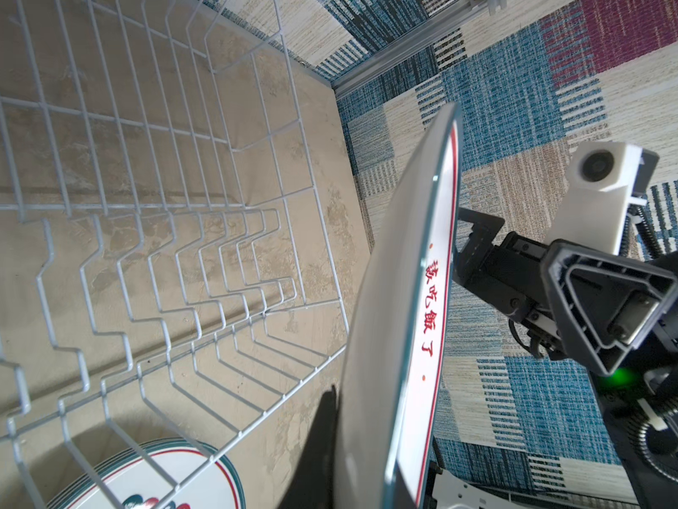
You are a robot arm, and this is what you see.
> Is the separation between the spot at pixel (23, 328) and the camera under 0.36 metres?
Yes
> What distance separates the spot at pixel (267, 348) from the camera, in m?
Around 0.415 metres
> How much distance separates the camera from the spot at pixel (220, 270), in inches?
Around 14.7 inches
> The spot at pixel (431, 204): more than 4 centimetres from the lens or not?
Yes
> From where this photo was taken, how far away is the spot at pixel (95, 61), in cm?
Around 29.7 centimetres
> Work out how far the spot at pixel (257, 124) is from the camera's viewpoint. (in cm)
Around 46.9 centimetres
